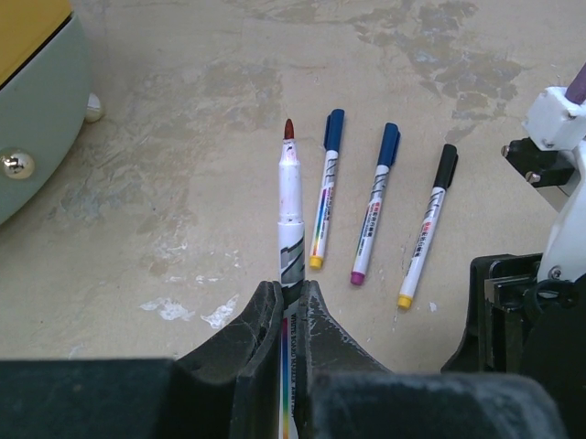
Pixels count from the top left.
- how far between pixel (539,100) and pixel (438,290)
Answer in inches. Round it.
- approx. 7 inches
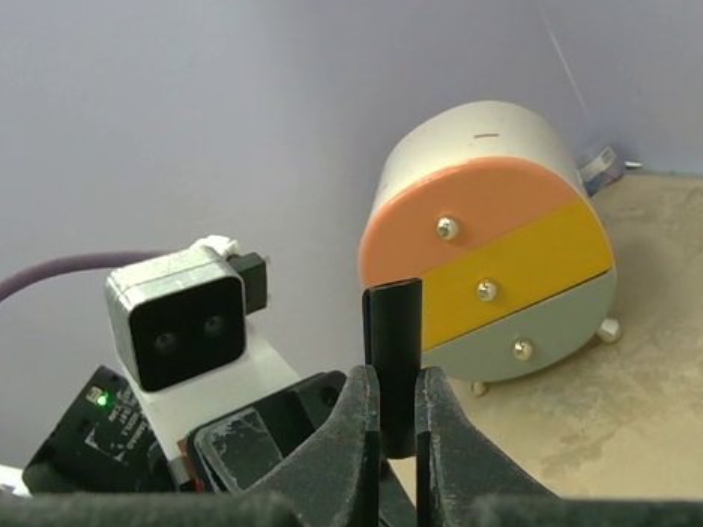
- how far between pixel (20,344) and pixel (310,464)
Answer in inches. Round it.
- approx. 27 inches
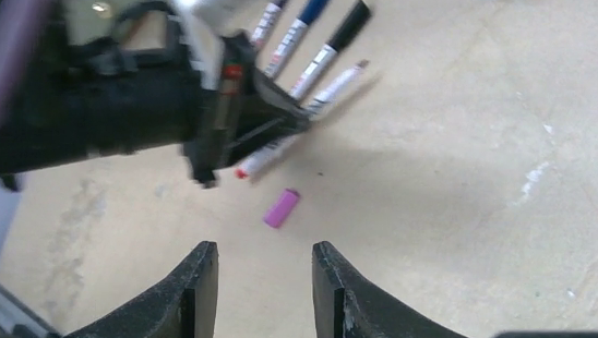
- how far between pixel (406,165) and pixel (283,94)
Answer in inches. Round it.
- approx. 4 inches
